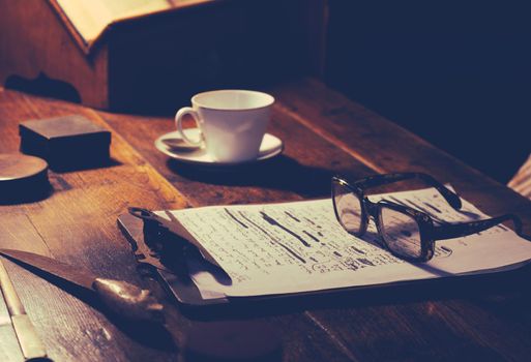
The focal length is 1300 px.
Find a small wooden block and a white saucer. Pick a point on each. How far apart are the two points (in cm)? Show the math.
Small wooden block: at (66, 142), depth ≈ 139.4 cm
White saucer: at (204, 157), depth ≈ 143.6 cm
Offset across the image ≈ 14.6 cm
Depth offset = 143.6 - 139.4 = 4.2 cm
Distance = √(offset across the image² + depth offset²) = √(14.6² + 4.2²) = 15.2 cm
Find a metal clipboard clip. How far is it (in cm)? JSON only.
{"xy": [168, 241], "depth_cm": 113.5}
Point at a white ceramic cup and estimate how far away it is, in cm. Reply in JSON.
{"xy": [229, 123], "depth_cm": 139.8}
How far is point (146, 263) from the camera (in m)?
1.14
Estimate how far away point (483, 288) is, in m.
1.14
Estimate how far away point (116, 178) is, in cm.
138.9
